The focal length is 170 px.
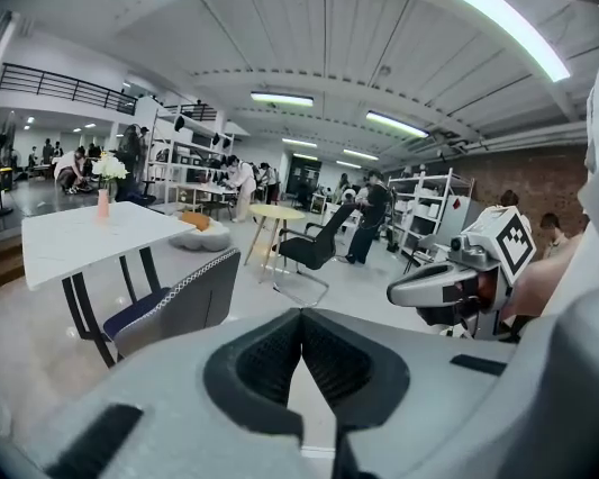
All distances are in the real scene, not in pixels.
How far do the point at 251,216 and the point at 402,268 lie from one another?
3.55 metres

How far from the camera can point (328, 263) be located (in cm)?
253.2

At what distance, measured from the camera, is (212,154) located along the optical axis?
3846mm

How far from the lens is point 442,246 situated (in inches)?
69.81

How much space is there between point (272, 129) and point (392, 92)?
3.50m

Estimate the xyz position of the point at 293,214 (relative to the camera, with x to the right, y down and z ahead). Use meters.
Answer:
(-0.058, -0.262, 1.738)

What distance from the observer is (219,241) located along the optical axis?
2.07m

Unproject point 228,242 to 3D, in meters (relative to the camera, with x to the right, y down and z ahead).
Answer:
(-0.990, 0.049, 2.272)

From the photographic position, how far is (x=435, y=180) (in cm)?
283.9

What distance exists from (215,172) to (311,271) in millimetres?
3311

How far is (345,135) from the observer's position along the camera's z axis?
13.911ft

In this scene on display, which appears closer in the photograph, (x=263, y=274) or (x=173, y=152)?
(x=263, y=274)

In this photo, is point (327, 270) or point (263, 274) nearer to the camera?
point (263, 274)

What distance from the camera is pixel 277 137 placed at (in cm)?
453.3

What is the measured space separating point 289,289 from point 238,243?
3.950ft

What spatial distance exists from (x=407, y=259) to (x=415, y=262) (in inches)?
16.53

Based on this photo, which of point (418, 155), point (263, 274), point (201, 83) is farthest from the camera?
point (418, 155)

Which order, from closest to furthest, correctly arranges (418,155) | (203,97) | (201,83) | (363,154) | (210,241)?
(210,241), (201,83), (203,97), (418,155), (363,154)

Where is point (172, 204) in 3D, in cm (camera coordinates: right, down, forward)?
(-239.6, -62.9, 270.4)

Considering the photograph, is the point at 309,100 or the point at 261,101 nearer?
the point at 309,100

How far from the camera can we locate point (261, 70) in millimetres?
2076

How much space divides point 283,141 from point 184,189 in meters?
3.28

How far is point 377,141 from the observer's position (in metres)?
4.16
